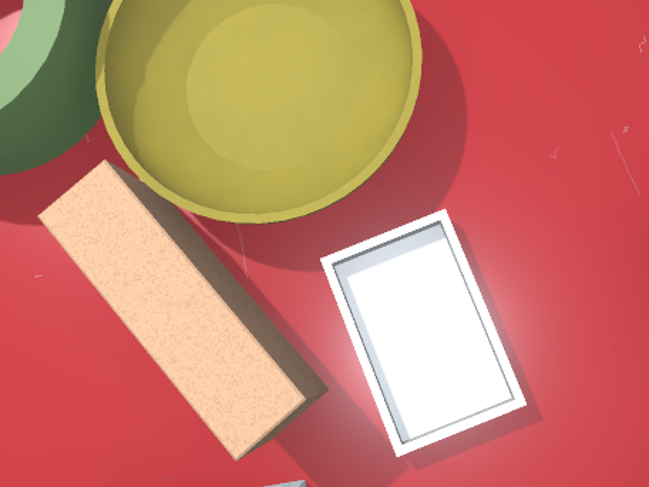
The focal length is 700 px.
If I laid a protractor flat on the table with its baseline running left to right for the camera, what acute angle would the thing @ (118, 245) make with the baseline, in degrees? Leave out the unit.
50
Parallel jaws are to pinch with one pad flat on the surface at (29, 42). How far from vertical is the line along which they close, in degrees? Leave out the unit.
0
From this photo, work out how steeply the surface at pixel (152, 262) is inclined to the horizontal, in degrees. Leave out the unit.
0
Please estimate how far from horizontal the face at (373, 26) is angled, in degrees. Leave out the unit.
37
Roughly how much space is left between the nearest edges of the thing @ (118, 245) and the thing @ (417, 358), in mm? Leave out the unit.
16
